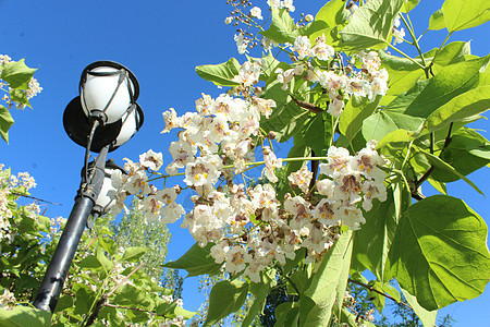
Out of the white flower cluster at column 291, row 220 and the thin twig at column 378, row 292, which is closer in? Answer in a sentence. Weighing the white flower cluster at column 291, row 220 against the thin twig at column 378, row 292 for camera distance, the nearer is the white flower cluster.
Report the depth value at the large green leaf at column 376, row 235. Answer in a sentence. The camera sees the large green leaf at column 376, row 235 at a depth of 54.3 centimeters.
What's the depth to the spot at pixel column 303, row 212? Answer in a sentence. In this image, the depth of the spot at pixel column 303, row 212 is roughly 53.1 centimeters.
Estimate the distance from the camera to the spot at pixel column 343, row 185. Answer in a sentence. By my estimate, the spot at pixel column 343, row 185 is 48.9 centimeters from the camera.
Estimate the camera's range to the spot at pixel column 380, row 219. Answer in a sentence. Seen from the camera, the spot at pixel column 380, row 219 lies at a depth of 54.1 centimeters.
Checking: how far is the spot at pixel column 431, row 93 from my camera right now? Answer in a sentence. The distance from the camera to the spot at pixel column 431, row 93 comes out to 52.1 centimeters.
